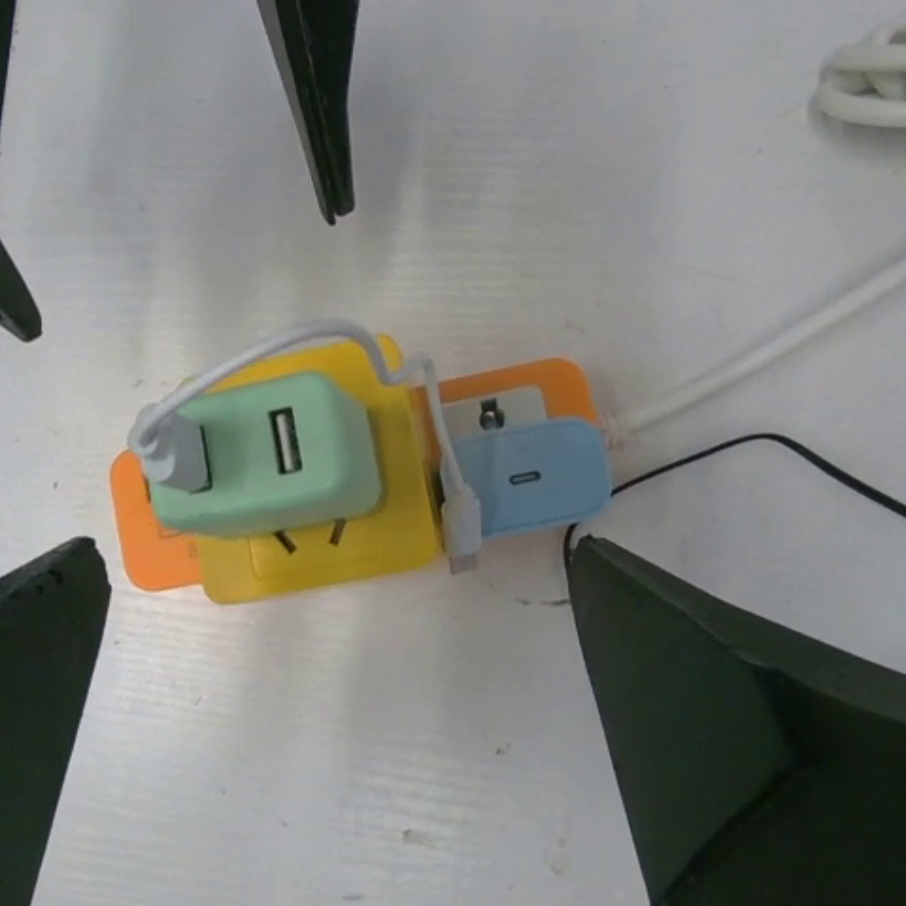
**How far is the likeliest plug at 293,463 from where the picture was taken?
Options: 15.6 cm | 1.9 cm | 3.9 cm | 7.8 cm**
15.6 cm

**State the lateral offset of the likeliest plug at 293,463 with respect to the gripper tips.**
left by 0.9 cm

